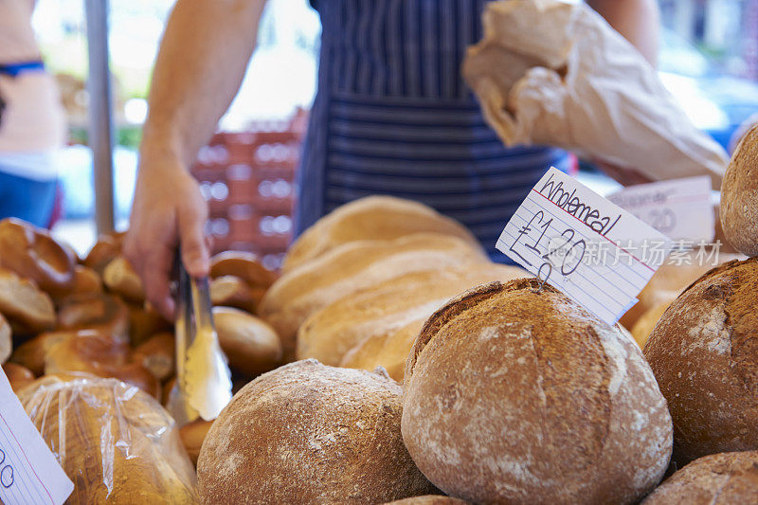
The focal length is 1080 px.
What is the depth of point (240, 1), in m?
1.45
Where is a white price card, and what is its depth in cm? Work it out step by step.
Location: (584, 245)
Opposite edges: (519, 207), (646, 281)
Span in pixels = sqrt((646 - 519)**2 + (281 - 207)**2) = 147 px
Physical span ~ 10.2 cm
Distance from the camera = focal length * physical span / span in pixels = 1080 * 10.2 / 147 = 74.9 cm
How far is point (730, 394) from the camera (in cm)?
75.1
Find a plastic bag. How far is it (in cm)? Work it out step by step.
Location: (110, 441)
Opposite edges: (28, 386), (195, 497)
Span in pixels = sqrt((195 - 28)**2 + (497 - 386)**2) = 201 px
Physical span ~ 17.4 cm
Distance from the camera = focal length * physical span / span in pixels = 1080 * 17.4 / 201 = 93.5 cm
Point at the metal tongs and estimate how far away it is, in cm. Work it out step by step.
Location: (198, 355)
Opposite edges: (179, 259), (206, 420)
Span in pixels = sqrt((206 - 179)**2 + (420 - 259)**2) = 163 px
Physical span ~ 17.0 cm
Distance from the camera = focal length * physical span / span in pixels = 1080 * 17.0 / 163 = 112.6 cm
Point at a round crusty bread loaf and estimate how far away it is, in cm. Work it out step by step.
Location: (532, 402)
Opposite edges: (409, 360), (669, 449)
Span in pixels = sqrt((669 - 409)**2 + (449 - 360)**2) = 275 px
Physical span ~ 17.9 cm
Distance from the camera = focal length * physical span / span in pixels = 1080 * 17.9 / 275 = 70.3 cm
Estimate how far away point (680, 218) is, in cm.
118.8
